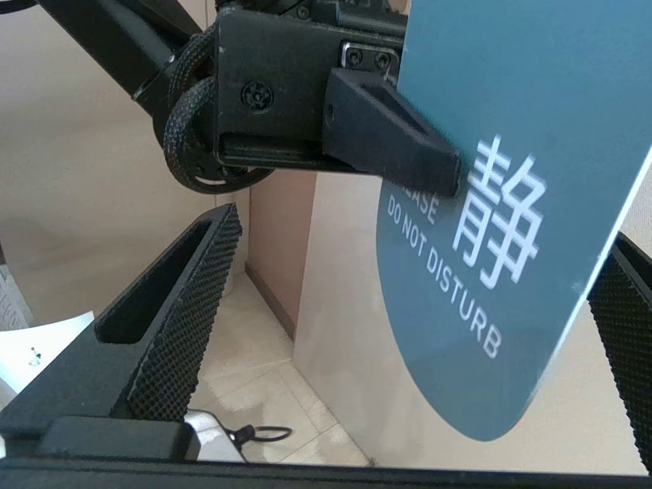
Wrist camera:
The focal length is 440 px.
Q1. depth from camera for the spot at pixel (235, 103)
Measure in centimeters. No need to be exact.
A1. about 15 cm

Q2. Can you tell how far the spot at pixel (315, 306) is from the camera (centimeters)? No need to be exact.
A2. about 79 cm

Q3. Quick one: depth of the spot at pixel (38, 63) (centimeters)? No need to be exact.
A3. about 67 cm

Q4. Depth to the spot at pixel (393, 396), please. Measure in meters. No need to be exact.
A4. about 0.67 m

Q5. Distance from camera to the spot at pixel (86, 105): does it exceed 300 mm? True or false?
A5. true

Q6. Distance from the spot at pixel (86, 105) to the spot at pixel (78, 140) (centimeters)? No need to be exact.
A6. about 6 cm

